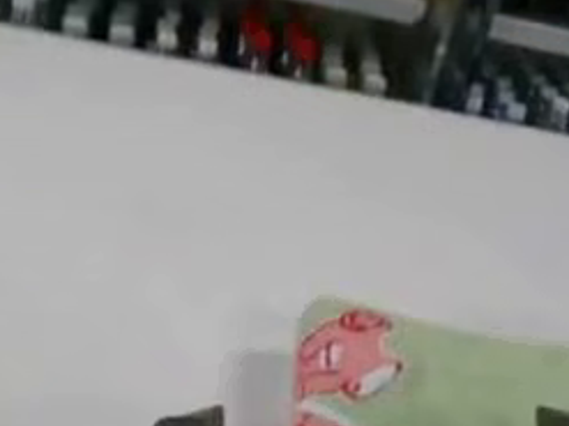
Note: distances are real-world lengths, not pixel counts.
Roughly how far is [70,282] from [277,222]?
11.7 cm

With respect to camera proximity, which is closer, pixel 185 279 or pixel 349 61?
pixel 185 279

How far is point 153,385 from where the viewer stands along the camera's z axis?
0.930ft

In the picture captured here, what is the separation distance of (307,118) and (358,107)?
2.15 inches

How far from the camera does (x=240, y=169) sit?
44.1 centimetres

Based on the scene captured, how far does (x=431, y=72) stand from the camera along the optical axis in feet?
4.009

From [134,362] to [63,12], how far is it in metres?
1.144

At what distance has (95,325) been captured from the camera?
1.002 ft

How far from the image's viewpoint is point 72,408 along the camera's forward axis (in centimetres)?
26.7

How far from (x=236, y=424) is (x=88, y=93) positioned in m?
0.280

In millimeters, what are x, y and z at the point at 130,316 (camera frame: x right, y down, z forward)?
(-62, 43, 315)

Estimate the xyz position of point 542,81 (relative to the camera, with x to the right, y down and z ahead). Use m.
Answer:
(0.504, -0.255, 1.455)

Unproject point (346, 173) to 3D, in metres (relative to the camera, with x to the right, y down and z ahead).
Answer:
(0.039, -0.024, 0.464)

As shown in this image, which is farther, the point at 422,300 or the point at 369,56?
the point at 369,56

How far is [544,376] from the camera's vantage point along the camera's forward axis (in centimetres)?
30.1

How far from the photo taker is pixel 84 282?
328 millimetres

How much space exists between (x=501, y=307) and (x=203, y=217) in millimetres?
156

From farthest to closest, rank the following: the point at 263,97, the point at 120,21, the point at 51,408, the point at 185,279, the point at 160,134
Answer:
the point at 120,21, the point at 263,97, the point at 160,134, the point at 185,279, the point at 51,408

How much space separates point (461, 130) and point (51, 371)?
376mm

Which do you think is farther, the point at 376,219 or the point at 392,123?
the point at 392,123

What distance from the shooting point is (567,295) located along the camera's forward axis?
39.6 centimetres

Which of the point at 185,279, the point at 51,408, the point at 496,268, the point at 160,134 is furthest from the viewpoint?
the point at 160,134

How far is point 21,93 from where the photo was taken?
1.533ft
